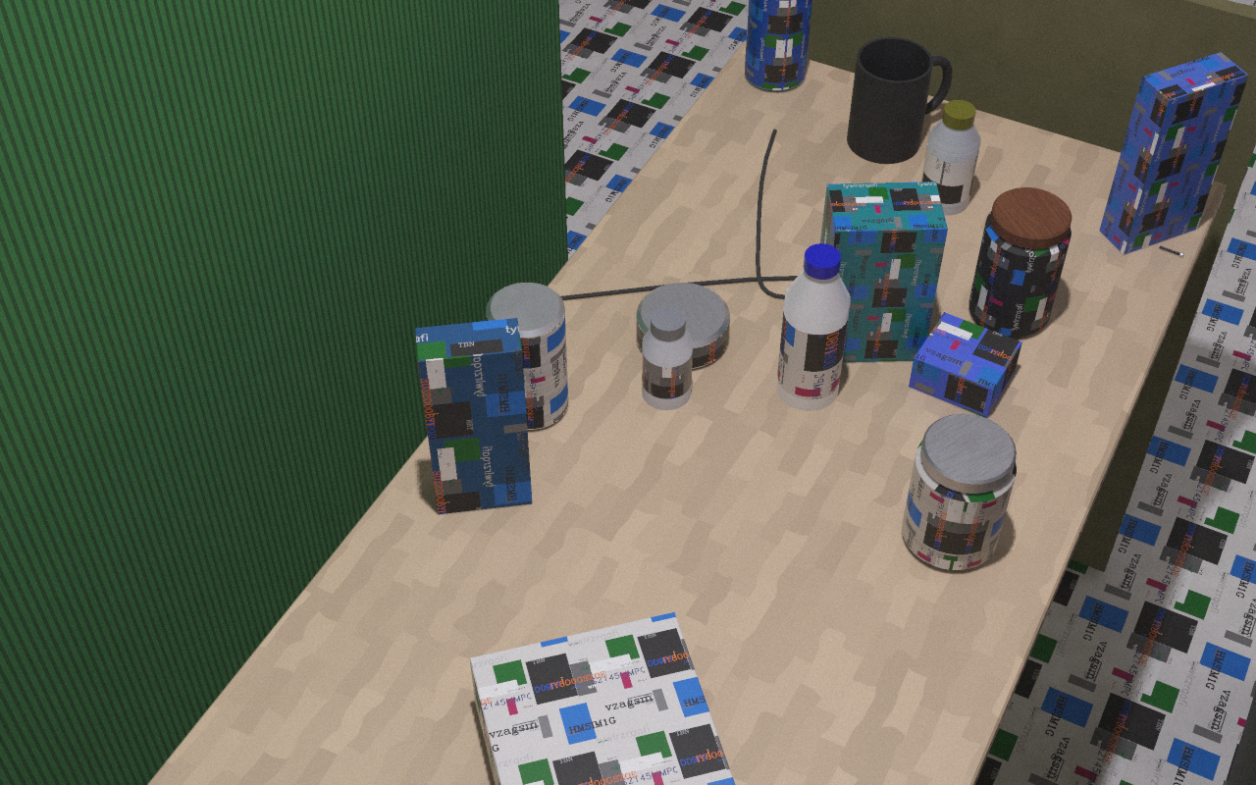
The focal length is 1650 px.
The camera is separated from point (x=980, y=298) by 1.51 m.
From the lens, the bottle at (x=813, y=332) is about 1.39 m away.
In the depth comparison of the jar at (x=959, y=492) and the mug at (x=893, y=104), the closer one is the jar.
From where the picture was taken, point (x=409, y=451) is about 2.01 m away.
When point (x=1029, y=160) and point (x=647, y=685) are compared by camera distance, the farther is point (x=1029, y=160).
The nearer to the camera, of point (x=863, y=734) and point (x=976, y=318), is point (x=863, y=734).
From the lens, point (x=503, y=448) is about 1.33 m away.
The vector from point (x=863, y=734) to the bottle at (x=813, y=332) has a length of 0.34 m.
